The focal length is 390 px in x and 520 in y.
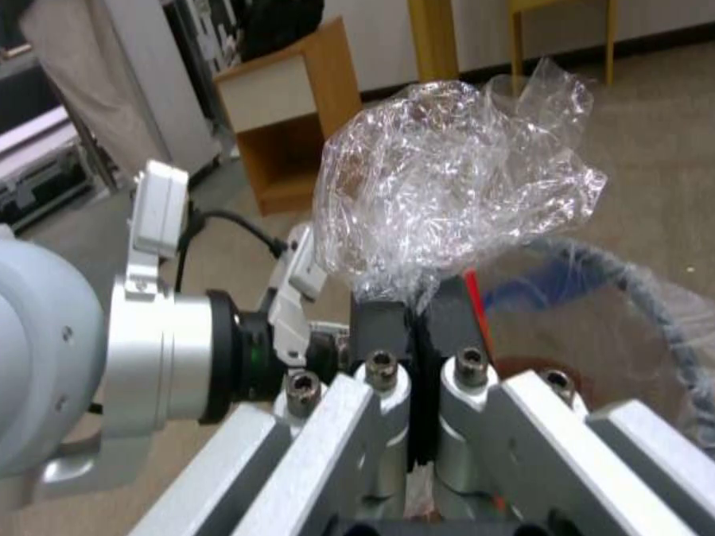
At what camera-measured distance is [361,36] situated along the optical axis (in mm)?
2122

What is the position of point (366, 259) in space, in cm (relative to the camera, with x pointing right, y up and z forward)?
(0.3, 0.2, 12.3)

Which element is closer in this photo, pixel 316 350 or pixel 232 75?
pixel 316 350

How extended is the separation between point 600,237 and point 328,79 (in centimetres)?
92.6

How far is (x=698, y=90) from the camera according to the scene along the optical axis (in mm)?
1209

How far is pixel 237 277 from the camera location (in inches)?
51.27

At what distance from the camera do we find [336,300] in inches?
41.52

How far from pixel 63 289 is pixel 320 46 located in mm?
1236

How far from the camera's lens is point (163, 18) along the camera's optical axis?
2147 millimetres

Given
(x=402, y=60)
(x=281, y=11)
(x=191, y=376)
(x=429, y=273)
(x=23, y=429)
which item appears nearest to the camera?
(x=429, y=273)

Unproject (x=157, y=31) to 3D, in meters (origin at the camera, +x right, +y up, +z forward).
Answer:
(-1.085, 0.966, 2.121)

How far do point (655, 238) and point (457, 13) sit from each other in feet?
4.336

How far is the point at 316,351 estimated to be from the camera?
28.2 cm

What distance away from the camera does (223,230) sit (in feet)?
5.424

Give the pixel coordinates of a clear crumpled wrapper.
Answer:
[453,196]

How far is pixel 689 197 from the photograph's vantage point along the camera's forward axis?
0.892 m

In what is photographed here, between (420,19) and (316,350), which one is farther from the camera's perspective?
(420,19)
